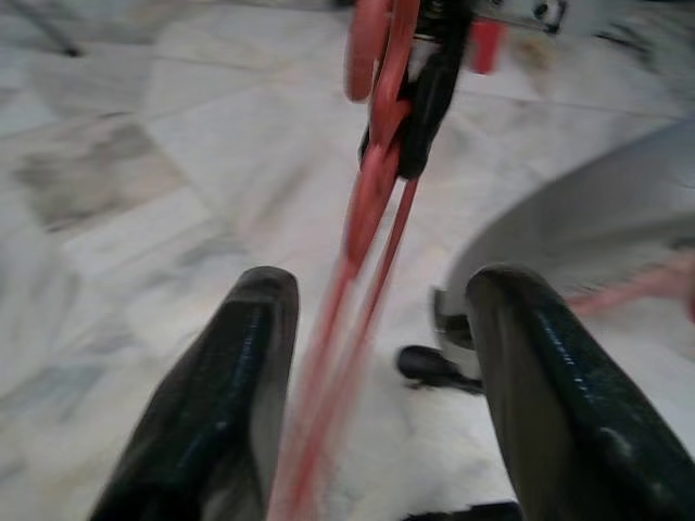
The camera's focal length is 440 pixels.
The picture puts the surface at x=377, y=447 at a depth of 0.800 metres.
The surface at x=407, y=346 has a depth from the camera of 0.849 metres.
In the real scene, the surface at x=407, y=346 and the surface at x=429, y=121 are separated by 0.731 metres, point to point.
The scene depth at the surface at x=23, y=229 is 1.008 metres.
